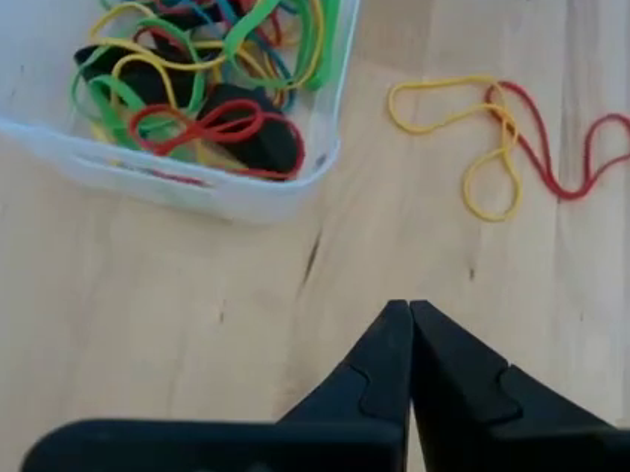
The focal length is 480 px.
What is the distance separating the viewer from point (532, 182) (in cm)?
28.0

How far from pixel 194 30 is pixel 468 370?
0.227m

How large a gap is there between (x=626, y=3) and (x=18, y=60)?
38.8 cm

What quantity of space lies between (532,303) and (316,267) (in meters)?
0.123

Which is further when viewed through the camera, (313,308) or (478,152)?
(478,152)

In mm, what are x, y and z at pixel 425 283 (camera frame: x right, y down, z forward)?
(59, 26, 255)

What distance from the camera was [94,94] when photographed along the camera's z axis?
9.12 inches

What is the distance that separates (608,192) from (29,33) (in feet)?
1.116

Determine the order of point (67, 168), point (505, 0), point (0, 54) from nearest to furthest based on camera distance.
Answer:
point (67, 168) → point (0, 54) → point (505, 0)

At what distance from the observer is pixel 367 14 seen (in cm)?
29.3

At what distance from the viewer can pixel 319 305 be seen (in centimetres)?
24.4

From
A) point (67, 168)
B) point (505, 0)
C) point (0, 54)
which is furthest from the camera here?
point (505, 0)

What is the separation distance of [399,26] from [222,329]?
0.208 m

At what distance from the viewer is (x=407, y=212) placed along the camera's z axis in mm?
264

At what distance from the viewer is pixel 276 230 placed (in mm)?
251

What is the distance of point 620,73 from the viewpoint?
31.2 centimetres

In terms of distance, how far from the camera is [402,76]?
0.285 m

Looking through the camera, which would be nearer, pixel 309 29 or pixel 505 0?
pixel 309 29

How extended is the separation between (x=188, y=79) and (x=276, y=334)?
0.421ft

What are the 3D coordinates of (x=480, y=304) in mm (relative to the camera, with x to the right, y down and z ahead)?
(90, 37, 257)

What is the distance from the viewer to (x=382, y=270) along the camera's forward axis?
25.4 centimetres

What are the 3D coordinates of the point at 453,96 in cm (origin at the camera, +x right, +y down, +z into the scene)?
(8.4, -8.5, 28.7)
